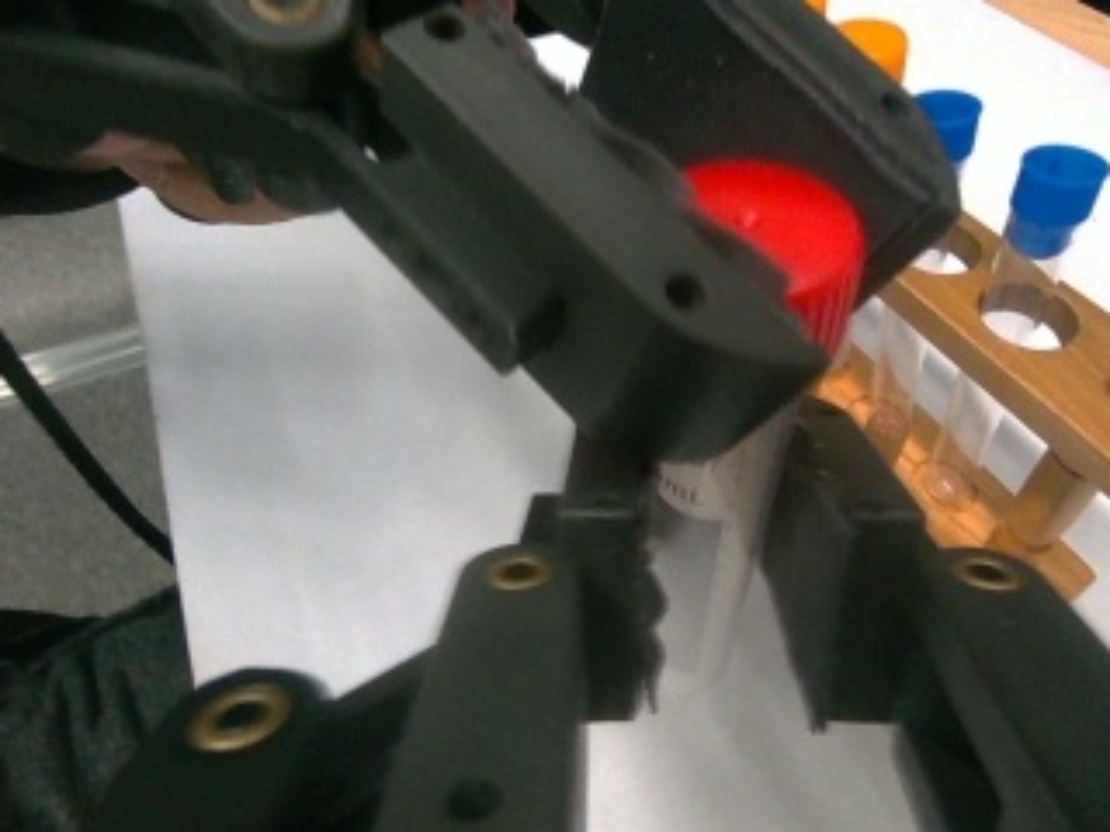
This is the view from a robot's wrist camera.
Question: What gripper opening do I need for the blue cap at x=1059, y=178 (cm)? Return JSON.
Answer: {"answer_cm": 1.4}

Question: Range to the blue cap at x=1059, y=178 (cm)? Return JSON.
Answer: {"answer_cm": 15.0}

